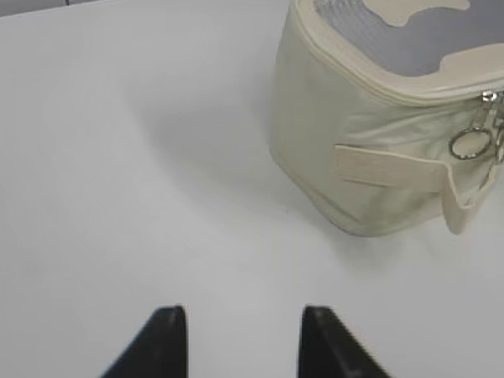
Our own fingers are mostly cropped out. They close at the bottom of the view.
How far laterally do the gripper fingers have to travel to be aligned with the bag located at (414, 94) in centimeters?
The sideways correction needed to align the end effector with the bag is 10.8 cm right.
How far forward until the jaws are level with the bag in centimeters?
The approach-axis offset between the TCP and the bag is 26.4 cm.
